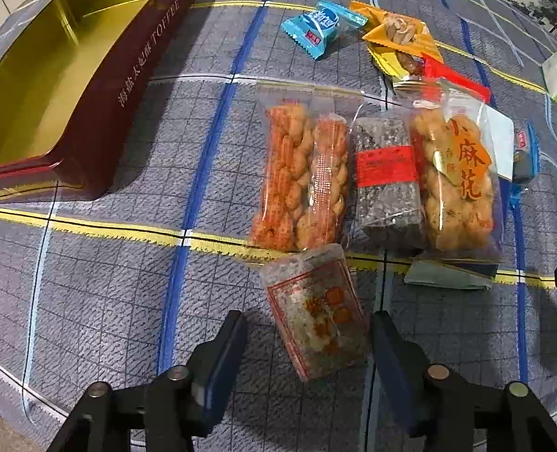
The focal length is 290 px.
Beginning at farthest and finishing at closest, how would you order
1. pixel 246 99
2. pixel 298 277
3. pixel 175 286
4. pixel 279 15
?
pixel 279 15
pixel 246 99
pixel 175 286
pixel 298 277

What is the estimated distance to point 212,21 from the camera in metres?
0.19

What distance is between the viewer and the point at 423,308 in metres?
0.13

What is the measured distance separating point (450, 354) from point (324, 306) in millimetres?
88

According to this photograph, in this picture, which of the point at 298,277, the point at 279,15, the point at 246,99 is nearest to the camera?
the point at 298,277

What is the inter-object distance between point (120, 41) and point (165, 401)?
0.574 ft

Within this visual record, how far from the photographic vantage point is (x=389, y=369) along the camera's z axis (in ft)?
0.26

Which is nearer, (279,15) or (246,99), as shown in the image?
(246,99)

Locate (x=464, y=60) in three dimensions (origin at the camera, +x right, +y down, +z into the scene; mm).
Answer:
(169, -162, 196)

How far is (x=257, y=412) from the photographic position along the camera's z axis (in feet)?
0.37

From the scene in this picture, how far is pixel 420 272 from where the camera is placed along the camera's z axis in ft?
0.43

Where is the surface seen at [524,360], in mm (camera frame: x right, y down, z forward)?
(155, 84, 117)

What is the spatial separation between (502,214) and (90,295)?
0.22m

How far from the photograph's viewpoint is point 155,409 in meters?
0.06

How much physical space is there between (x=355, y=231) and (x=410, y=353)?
76 millimetres

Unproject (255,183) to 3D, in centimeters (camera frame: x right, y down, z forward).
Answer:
(-1.2, -2.2, 14.9)

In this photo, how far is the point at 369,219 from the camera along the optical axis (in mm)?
114

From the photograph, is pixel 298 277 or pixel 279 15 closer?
pixel 298 277

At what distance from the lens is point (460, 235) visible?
11.1cm

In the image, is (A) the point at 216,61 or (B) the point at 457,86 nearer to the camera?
(B) the point at 457,86

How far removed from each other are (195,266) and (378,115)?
0.374 ft

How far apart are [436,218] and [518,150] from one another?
89 millimetres

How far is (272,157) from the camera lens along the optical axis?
0.13 m
